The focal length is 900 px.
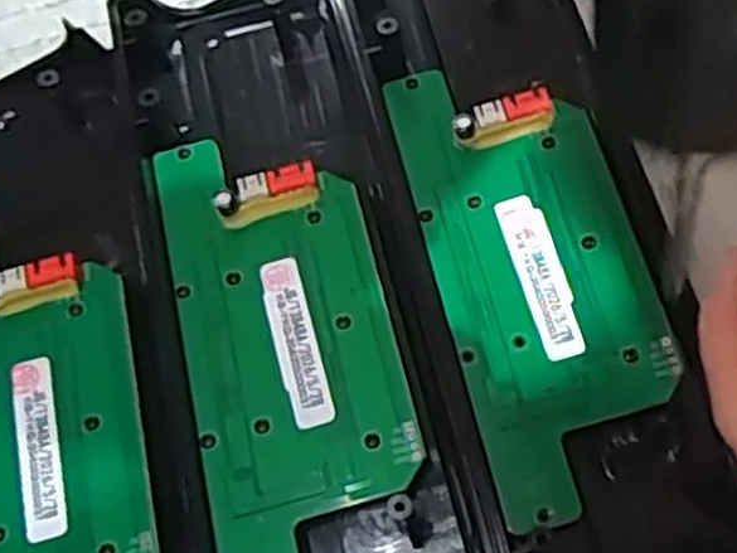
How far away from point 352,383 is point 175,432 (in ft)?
0.15

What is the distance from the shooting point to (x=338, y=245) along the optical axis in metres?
0.25

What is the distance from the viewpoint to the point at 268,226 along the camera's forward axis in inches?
10.11

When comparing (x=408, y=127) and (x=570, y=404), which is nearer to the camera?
(x=570, y=404)

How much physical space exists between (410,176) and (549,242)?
0.148 feet

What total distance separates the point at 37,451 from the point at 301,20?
156mm

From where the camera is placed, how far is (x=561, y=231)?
0.24m

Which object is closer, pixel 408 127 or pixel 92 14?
pixel 408 127

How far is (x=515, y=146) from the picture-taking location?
0.26 metres

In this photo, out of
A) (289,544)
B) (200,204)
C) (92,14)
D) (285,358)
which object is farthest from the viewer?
(92,14)

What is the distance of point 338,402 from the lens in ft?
0.75

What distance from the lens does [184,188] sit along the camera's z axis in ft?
0.87

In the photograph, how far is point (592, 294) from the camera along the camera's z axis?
231 millimetres

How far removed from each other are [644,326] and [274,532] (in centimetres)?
10.6

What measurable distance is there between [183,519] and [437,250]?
0.10m

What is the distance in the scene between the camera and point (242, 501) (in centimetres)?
22.0

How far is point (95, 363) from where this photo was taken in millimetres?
245

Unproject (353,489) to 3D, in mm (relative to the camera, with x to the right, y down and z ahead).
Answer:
(-4, 52, 218)

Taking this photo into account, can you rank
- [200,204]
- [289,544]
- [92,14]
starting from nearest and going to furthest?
[289,544] → [200,204] → [92,14]

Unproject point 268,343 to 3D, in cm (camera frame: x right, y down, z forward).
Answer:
(-2.6, 1.8, 24.1)

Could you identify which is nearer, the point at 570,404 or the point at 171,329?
the point at 570,404

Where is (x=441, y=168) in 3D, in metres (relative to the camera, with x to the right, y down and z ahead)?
(0.021, -0.031, 0.257)

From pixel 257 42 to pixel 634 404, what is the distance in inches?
6.64
